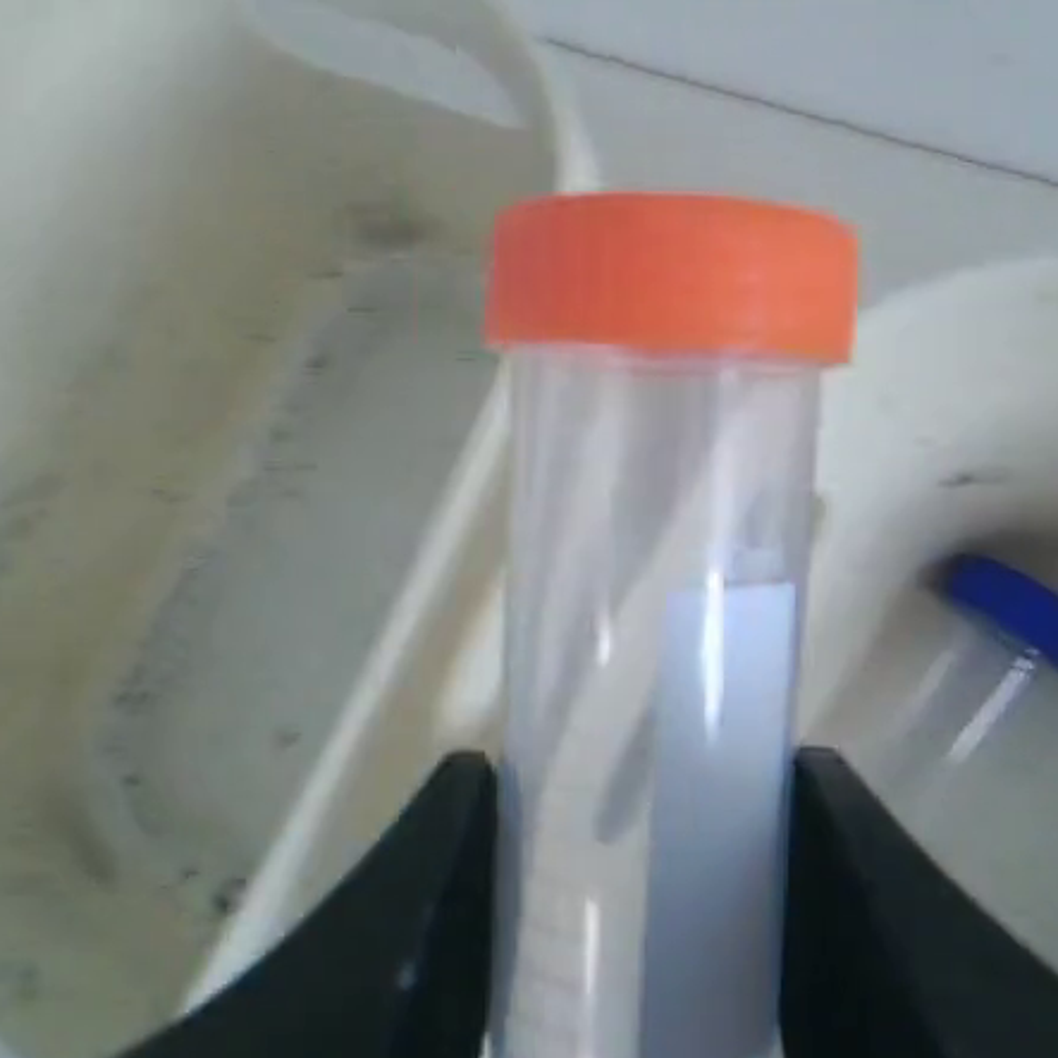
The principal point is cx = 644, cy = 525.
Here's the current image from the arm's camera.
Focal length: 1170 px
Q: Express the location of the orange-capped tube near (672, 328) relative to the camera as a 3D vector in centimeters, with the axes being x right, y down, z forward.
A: 0.2, -1.4, 8.8
